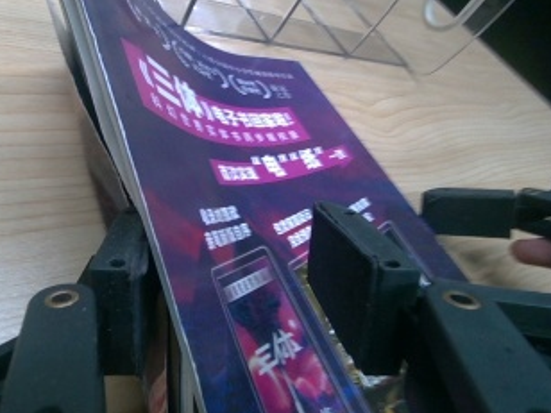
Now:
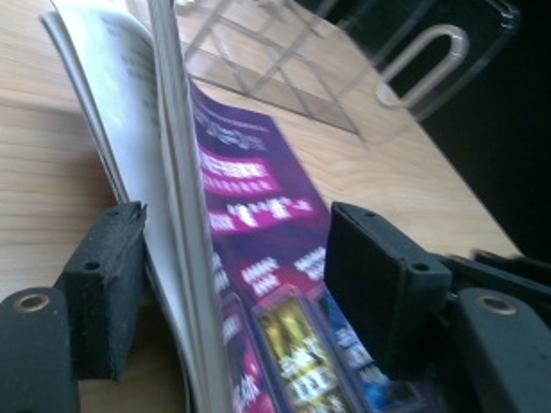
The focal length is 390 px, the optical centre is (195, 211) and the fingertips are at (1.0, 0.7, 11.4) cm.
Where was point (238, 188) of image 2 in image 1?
[263, 139]
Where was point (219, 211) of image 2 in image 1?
[241, 164]
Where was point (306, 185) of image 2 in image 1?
[344, 131]
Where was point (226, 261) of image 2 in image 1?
[251, 214]
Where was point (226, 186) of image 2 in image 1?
[248, 138]
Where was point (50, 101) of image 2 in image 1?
[51, 82]
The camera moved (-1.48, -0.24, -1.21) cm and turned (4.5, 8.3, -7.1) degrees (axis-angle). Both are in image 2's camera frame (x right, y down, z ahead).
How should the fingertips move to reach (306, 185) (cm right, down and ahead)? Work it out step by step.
In image 1: (344, 131)
Lens distortion: small
With the camera's turn undone = (344, 131) rotated by (-4.5, -8.3, 7.1) degrees = (287, 180)
Shift in x = 287 − 306 = -19 px
Pixels from centre = 287 − 195 = 92 px
Depth = (focal length × move right − pixels from centre × move ahead) / shift = (390 × (-1.48) − 92 × (-1.21)) / (-19) = (-577.2 − (-111.32)) / (-19) = -465.88 / (-19) = 24.5 cm
Right of the camera = (x − centre x) × depth / focal length = (306 − 195) × 24.5 / 390 = 7.0 cm
Down from the camera = (y − centre y) × depth / focal length = (185 − 211) × 24.5 / 390 = -1.6 cm
From the fingertips = (right, down, depth) − fingertips = (7.0, -1.6, 24.5) − (1.0, 0.7, 11.4) = (6.0, -2.3, 13.1) cm
If I closed now, would that point be between the fingertips? no
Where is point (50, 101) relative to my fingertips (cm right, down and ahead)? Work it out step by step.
In image 1: (51, 82)
Lens distortion: small
With the camera's turn undone = (51, 82) rotated by (-4.5, -8.3, 7.1) degrees = (4, 87)
Shift in x = 4 − 50 = -46 px
Pixels from centre = 4 − 195 = -191 px
Depth = (focal length × move right − pixels from centre × move ahead) / shift = (390 × (-1.48) − (-191) × (-1.21)) / (-46) = (-577.2 − 231.11) / (-46) = -808.31 / (-46) = 17.6 cm
Right of the camera = (x − centre x) × depth / focal length = (50 − 195) × 17.6 / 390 = -6.5 cm
Down from the camera = (y − centre y) × depth / focal length = (101 − 211) × 17.6 / 390 = -5.0 cm
From the fingertips = (right, down, depth) − fingertips = (-6.5, -5.0, 17.6) − (1.0, 0.7, 11.4) = (-7.5, -5.7, 6.2) cm
If I closed now, would that point be between the fingertips? no
